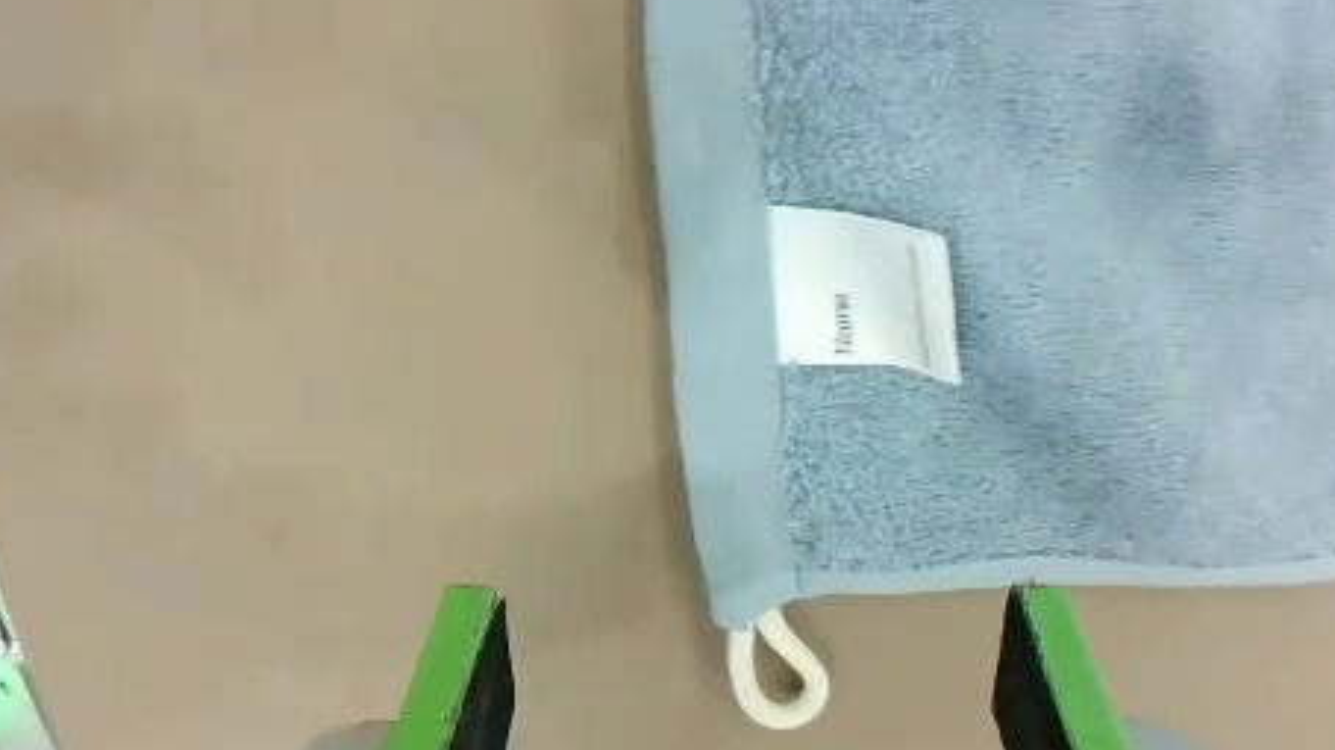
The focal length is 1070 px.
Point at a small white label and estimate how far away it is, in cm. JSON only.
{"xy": [865, 283], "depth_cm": 18.8}
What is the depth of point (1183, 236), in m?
0.19
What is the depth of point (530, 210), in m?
0.18
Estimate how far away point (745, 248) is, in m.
0.19
